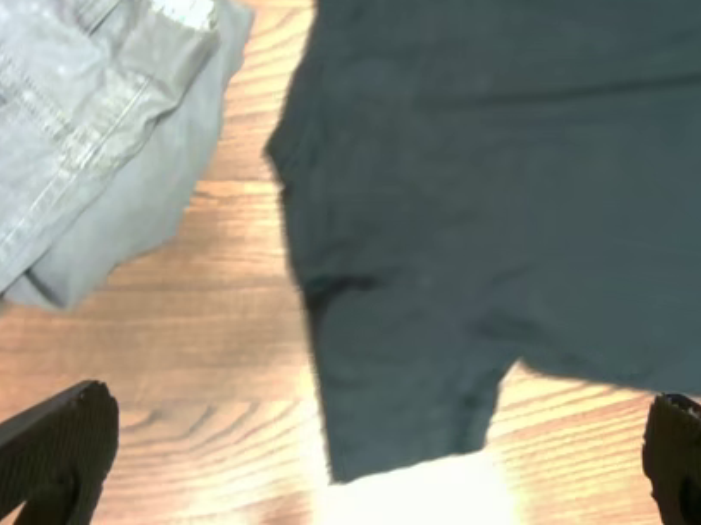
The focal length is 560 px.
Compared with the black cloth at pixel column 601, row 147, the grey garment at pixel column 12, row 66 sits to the left in the photo.
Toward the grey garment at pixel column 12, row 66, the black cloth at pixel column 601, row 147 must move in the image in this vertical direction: up.
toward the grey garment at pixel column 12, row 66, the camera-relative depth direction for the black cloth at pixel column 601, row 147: closer
